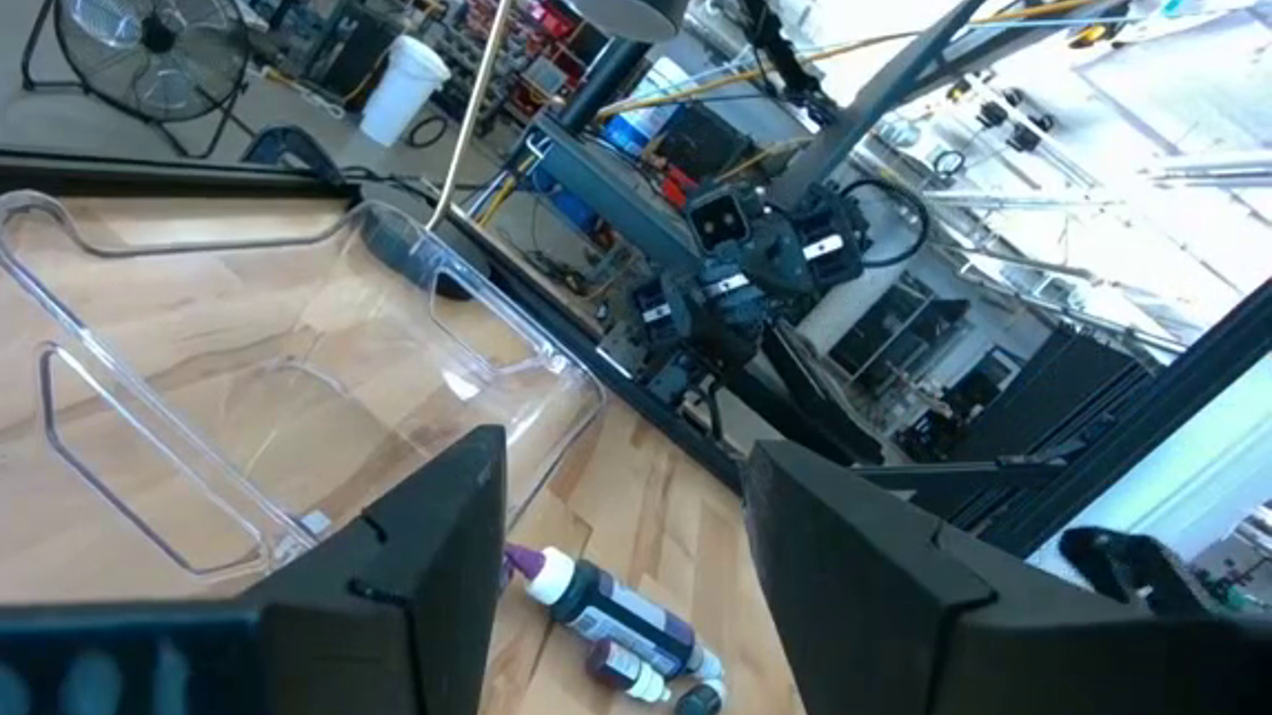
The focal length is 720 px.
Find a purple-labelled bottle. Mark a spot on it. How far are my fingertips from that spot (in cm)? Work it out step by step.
Where the fingertips would meet: at (634, 461), depth ≈ 11.0 cm
Purple-labelled bottle: at (598, 607), depth ≈ 37.7 cm
Forward = object depth − fingertip depth = 37.7 − 11.0 = 26.7 cm
Right of the fingertips ≈ 0.6 cm
Down from the fingertips ≈ 12.3 cm
Straight-line distance = √(forward² + right² + down²) = √(26.7² + 0.6² + 12.3²) = 29.4 cm
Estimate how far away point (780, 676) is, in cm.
50.8
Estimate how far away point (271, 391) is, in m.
0.399
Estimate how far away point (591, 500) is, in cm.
54.1
